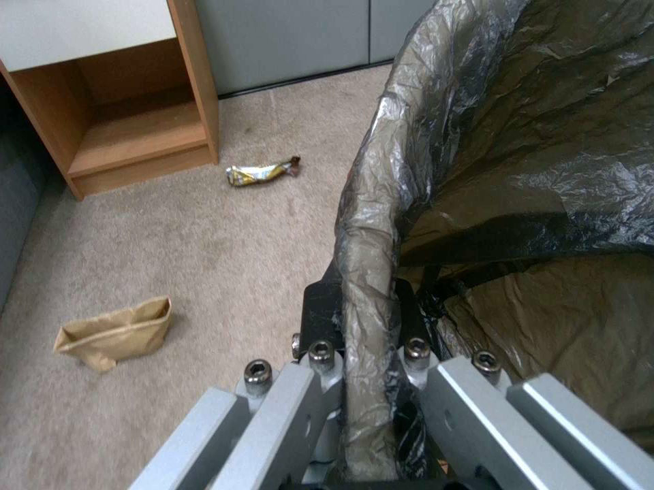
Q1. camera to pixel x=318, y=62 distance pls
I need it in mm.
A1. Pixel x=318, y=62 sits about 1250 millimetres away.

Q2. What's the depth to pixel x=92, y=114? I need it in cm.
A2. Estimated at 109.9 centimetres.

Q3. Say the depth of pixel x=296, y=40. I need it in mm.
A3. Roughly 1180 millimetres.

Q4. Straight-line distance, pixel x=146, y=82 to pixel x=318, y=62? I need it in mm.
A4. The distance is about 611 millimetres.

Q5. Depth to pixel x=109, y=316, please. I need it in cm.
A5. That's 64.4 centimetres.

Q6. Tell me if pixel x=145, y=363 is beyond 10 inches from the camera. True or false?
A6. True.

